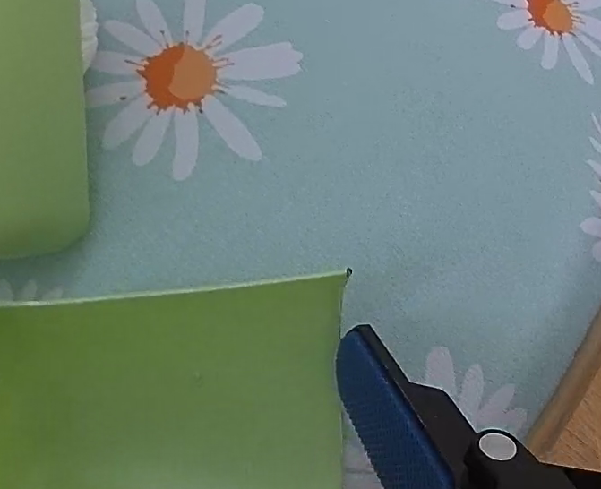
Which lies at a shorter distance from the camera: pixel (169, 240) or pixel (79, 434)?
A: pixel (79, 434)
B: pixel (169, 240)
A
How far does pixel (270, 22) lie from the point of view of this shot?
A: 163 mm
B: 273 mm
A
please estimate depth for pixel (313, 211)
A: 146 mm
B: 226 mm
A
distance from pixel (313, 211) to pixel (415, 137)?
A: 37 mm
B: 134 mm
C: 71 mm
D: 20 mm
A
